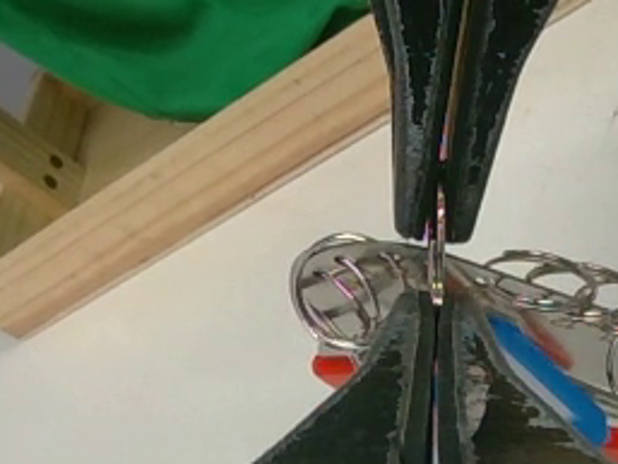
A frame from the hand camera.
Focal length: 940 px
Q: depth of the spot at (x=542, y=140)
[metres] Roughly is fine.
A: The estimated depth of the spot at (x=542, y=140) from the camera is 0.41 metres.
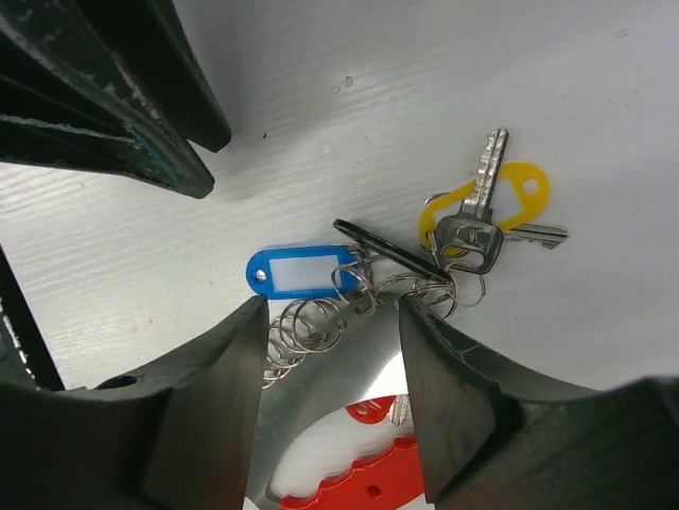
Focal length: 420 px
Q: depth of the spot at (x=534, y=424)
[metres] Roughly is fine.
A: The estimated depth of the spot at (x=534, y=424) from the camera is 0.05 metres.
